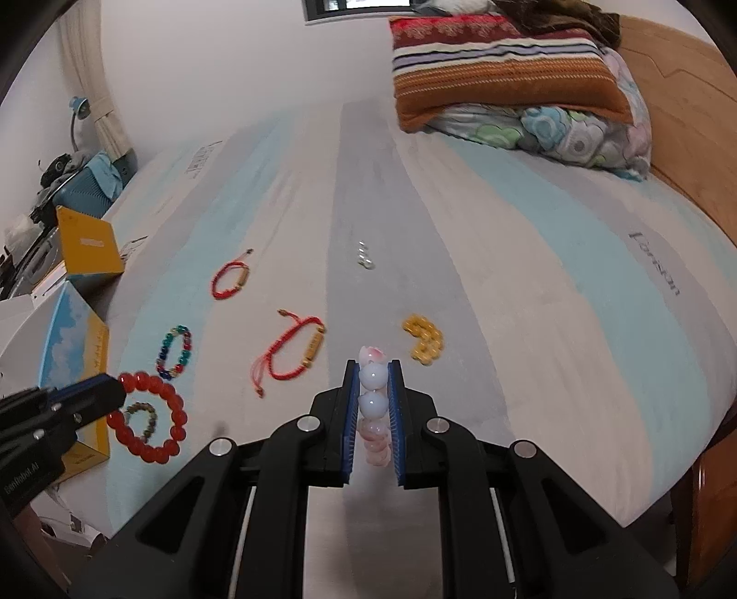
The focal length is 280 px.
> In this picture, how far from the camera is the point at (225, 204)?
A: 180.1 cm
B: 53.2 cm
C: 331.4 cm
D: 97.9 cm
B
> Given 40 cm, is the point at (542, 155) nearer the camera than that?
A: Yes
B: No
B
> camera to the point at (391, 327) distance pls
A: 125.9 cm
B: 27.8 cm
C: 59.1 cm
B
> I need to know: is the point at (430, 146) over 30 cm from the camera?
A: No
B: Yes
B
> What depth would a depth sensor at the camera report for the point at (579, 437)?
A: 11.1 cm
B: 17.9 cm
B
